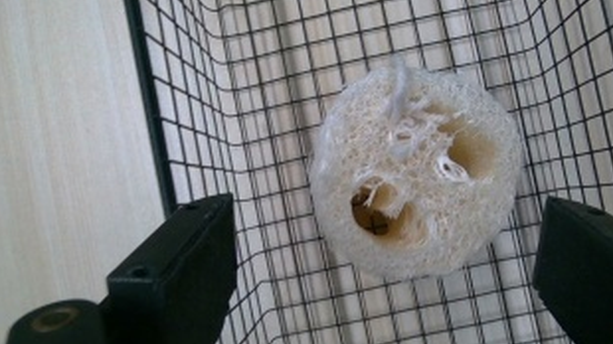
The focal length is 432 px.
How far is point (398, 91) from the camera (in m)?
0.110
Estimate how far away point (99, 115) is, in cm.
20.8
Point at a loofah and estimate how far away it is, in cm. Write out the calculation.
Position in the image: (416, 174)
Opposite edges: (395, 275), (434, 72)
Apparent span = √((434 - 395)² + (275 - 72)²) = 207 px
Physical span ≈ 5.7 cm
Depth = focal length × physical span / apparent span = 432 × 5.7 / 207 = 11.9 cm
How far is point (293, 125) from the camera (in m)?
0.203
